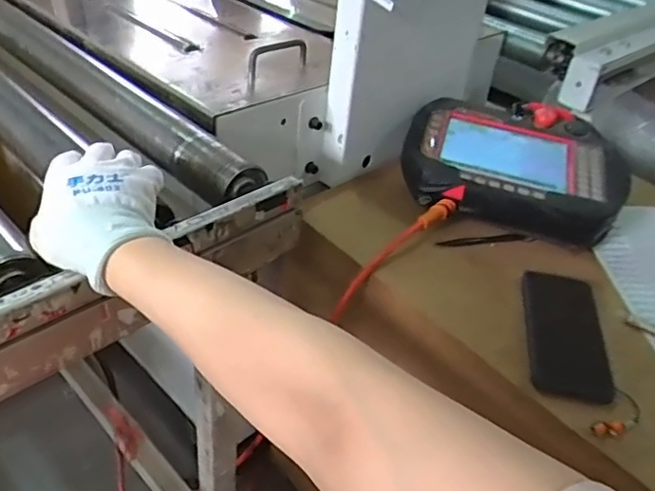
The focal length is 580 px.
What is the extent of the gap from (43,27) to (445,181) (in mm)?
593

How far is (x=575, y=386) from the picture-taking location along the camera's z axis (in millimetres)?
562

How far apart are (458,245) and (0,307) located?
0.500 m

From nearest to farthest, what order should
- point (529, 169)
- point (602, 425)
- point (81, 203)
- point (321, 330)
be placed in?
point (321, 330) → point (81, 203) → point (602, 425) → point (529, 169)

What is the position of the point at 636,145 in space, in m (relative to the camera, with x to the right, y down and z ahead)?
(0.650, -0.211, 1.219)

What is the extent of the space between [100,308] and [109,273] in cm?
7.9

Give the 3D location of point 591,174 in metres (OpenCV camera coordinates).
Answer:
(0.335, -0.090, 0.735)

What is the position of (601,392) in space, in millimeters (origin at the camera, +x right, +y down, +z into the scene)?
(264, 142, 558)

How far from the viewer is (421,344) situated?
24.55 inches

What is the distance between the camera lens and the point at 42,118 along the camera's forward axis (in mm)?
593

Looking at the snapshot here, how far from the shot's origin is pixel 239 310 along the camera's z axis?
0.336 m

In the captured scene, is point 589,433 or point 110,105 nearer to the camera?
point 589,433

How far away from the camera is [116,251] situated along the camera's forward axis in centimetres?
37.5

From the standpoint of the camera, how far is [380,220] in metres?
0.738

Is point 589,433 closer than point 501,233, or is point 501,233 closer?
point 589,433

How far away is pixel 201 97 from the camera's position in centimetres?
66.4

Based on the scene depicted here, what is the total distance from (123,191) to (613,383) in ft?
1.591

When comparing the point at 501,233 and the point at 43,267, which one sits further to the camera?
the point at 501,233

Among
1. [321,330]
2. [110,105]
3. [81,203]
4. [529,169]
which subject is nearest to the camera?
[321,330]

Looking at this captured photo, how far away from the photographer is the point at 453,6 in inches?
32.48

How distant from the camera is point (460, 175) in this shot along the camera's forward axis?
72.5 centimetres

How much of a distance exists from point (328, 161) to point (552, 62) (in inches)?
20.02

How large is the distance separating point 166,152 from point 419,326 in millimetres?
320
